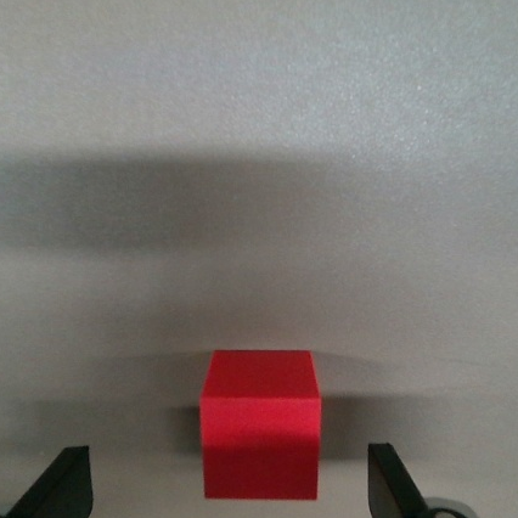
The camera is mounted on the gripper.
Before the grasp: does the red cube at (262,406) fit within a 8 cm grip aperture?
yep

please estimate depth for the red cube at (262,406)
approximately 13.6 cm

